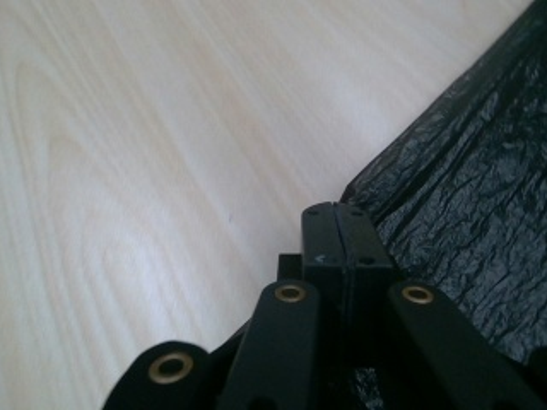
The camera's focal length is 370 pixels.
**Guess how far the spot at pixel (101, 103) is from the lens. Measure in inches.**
5.8 inches from the camera.

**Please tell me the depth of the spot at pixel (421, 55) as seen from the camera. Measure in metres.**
About 0.146 metres from the camera.

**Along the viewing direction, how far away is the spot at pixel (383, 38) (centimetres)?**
Depth: 15.1 centimetres.

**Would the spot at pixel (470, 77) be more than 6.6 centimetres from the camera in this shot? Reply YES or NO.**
YES

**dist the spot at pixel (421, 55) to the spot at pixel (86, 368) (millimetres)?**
Somewhere around 160 millimetres.

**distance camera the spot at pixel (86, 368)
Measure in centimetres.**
That's 10.9 centimetres.

